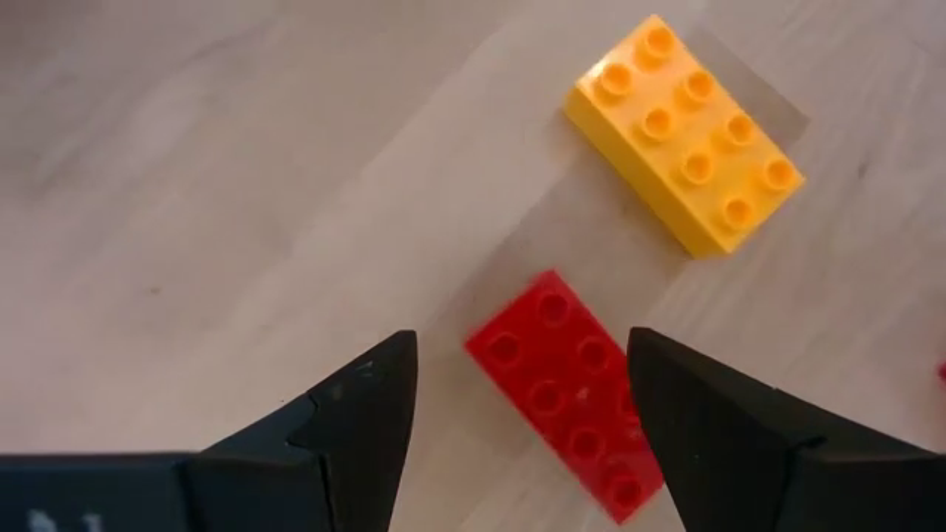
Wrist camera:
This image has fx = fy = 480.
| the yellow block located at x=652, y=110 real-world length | 60 millimeters |
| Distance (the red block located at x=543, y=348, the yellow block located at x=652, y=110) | 69 millimeters |
